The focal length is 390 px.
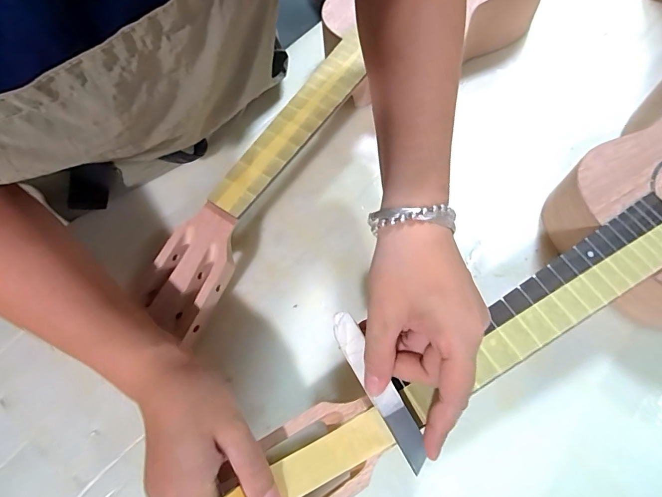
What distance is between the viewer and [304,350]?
12.92 inches

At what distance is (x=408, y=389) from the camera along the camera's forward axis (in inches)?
9.95

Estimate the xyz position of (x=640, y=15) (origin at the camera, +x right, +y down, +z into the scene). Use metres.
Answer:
(0.387, -0.291, 0.489)

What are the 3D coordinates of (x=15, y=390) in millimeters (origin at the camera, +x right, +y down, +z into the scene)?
(-262, 118, 324)

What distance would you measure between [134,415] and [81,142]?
0.23m

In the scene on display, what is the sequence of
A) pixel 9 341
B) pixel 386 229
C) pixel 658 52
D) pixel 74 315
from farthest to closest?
1. pixel 658 52
2. pixel 9 341
3. pixel 74 315
4. pixel 386 229

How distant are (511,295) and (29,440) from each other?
383 mm

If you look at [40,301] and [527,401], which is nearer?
[40,301]

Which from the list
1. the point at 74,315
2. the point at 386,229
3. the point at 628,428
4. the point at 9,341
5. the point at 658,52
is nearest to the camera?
the point at 386,229

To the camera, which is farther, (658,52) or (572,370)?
(658,52)

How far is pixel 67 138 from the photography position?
0.19 meters

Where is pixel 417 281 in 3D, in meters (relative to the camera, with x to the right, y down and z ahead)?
(0.048, 0.018, 0.215)

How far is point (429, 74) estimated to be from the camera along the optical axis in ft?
0.79

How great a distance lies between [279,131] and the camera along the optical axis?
339 mm

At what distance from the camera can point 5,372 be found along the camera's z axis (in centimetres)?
33.0

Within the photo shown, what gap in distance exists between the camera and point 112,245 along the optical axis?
361mm

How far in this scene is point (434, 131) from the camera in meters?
0.24

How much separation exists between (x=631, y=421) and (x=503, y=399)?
3.63 inches

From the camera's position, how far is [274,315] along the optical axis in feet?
1.12

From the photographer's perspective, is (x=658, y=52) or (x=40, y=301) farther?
(x=658, y=52)

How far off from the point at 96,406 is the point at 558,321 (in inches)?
14.03

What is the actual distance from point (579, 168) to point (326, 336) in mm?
242

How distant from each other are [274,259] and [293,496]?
188 millimetres
